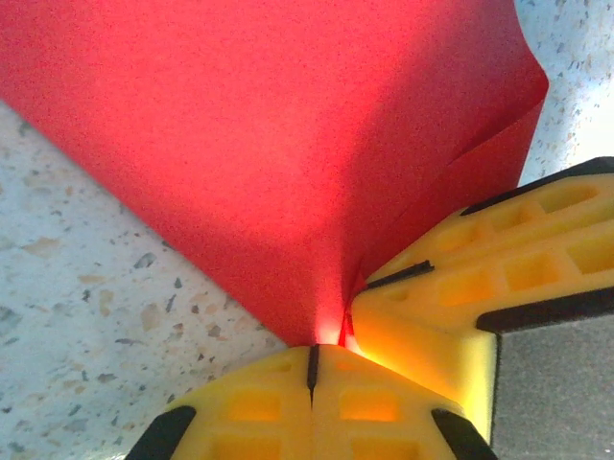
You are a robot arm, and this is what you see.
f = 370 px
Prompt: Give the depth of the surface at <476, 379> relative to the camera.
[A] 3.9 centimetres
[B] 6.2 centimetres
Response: B

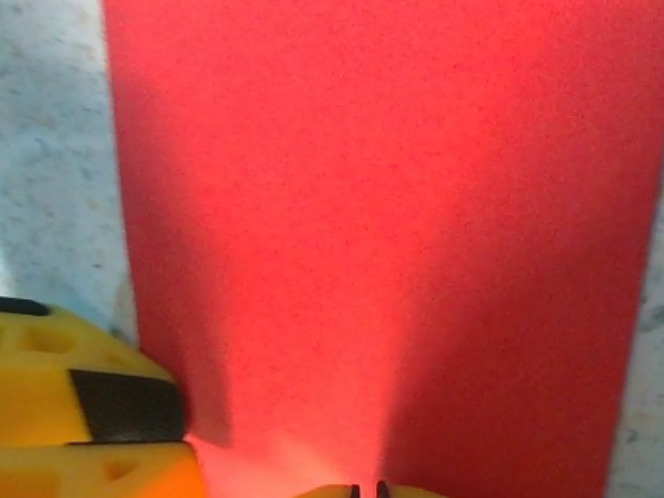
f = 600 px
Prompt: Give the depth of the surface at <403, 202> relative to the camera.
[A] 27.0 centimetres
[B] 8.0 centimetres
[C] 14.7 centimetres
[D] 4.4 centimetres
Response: B

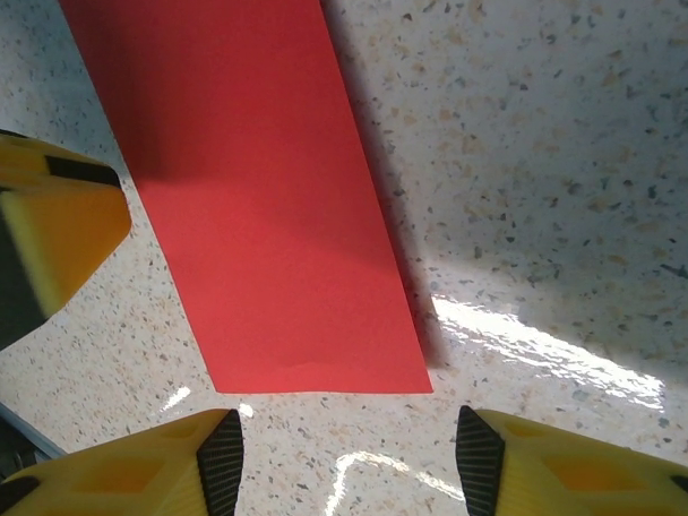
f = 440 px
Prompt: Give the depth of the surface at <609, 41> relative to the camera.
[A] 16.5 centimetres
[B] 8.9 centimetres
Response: B

